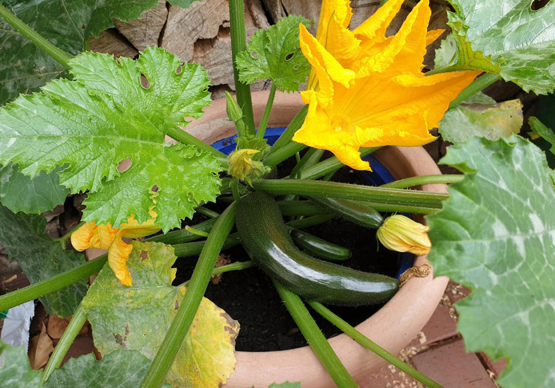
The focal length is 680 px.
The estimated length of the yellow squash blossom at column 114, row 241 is 8.4 centimetres.
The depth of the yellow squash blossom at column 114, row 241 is 65.2 centimetres.
